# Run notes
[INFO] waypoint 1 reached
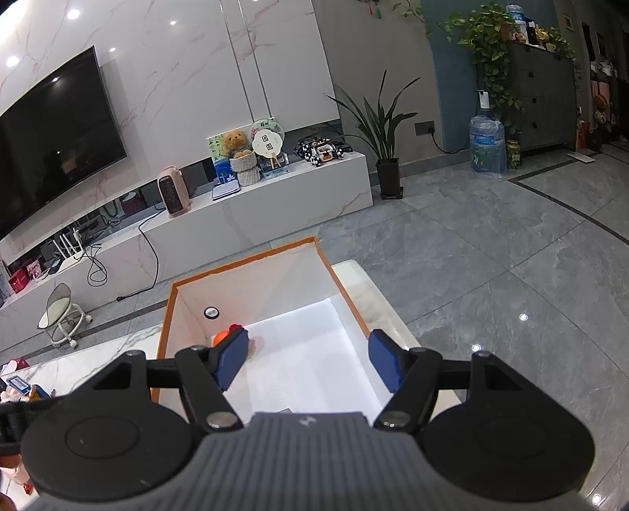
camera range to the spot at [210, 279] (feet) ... 1.3
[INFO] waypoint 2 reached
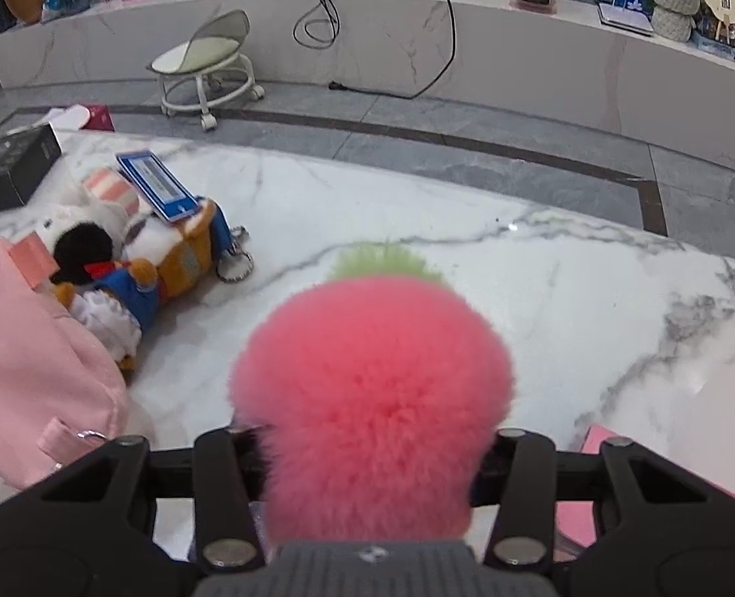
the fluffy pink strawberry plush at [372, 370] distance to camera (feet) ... 0.3
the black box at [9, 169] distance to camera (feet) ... 1.3
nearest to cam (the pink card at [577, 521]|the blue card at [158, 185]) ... pink card
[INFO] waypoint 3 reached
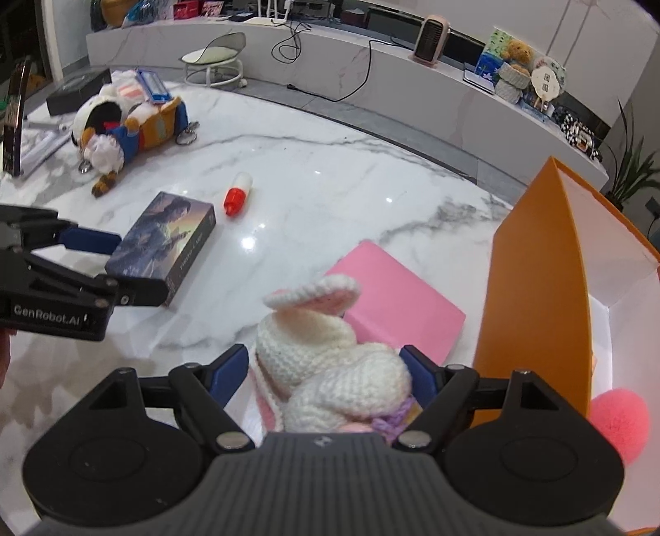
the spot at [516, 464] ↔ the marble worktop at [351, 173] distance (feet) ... 1.0
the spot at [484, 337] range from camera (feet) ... 0.7
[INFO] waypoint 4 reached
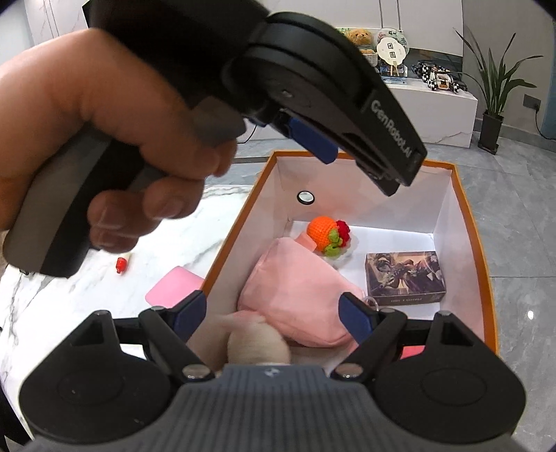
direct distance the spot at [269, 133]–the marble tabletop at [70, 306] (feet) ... 4.4
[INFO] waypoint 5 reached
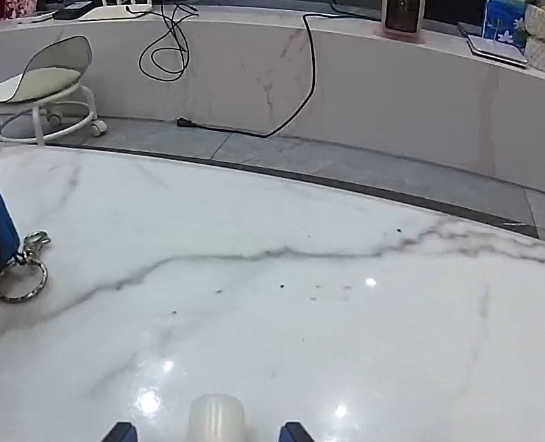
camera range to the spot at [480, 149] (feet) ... 4.0
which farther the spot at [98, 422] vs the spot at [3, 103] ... spot at [3, 103]
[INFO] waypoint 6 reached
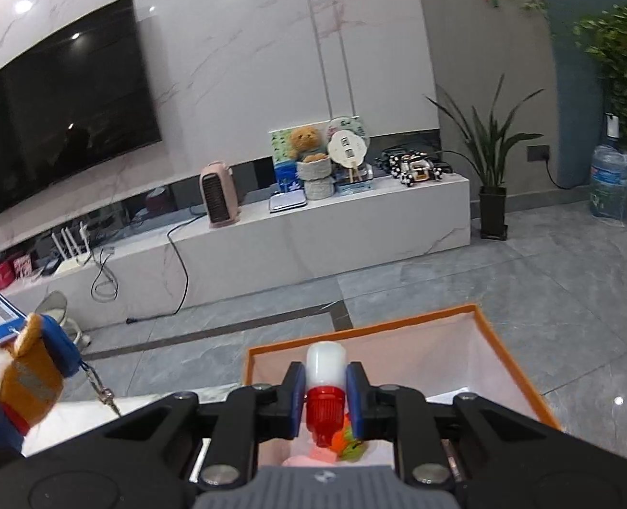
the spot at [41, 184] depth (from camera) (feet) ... 4.3
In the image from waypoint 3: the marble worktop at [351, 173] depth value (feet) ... 1.1
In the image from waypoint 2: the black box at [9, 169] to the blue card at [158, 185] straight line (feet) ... 0.8
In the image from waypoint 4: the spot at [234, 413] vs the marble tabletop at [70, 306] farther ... marble tabletop at [70, 306]
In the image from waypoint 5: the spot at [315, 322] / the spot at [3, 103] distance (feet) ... 3.9
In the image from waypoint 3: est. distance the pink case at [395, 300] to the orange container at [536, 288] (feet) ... 0.3
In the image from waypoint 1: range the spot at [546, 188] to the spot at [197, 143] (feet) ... 7.1
